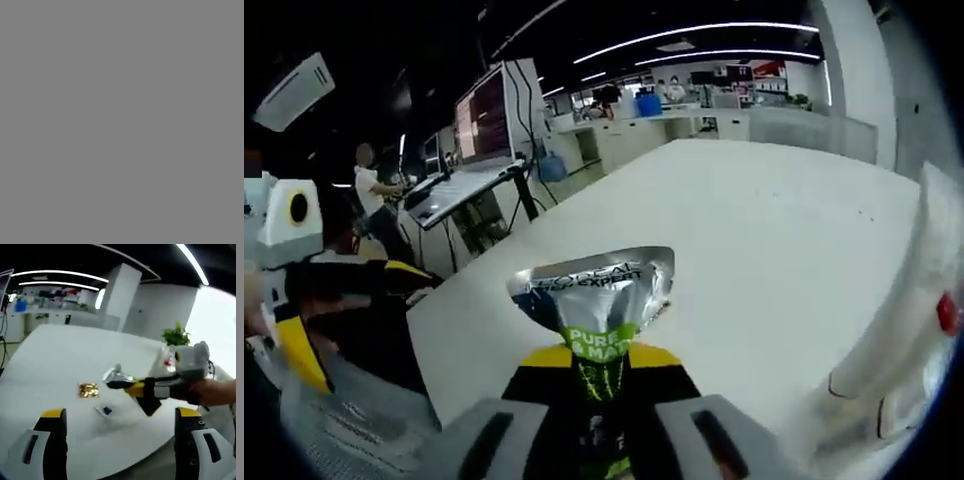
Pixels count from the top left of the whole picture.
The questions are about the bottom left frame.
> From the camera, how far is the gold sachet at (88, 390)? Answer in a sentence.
The distance from the camera to the gold sachet at (88, 390) comes out to 0.31 metres.
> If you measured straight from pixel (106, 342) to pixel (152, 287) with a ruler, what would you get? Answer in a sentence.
The distance of pixel (106, 342) from pixel (152, 287) is about 3.15 metres.
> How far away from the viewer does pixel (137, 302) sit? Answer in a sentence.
Pixel (137, 302) sits 3.11 metres from the camera.
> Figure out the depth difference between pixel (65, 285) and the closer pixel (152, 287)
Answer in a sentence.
Pixel (65, 285) is farther from the camera than pixel (152, 287) by 0.81 metres.
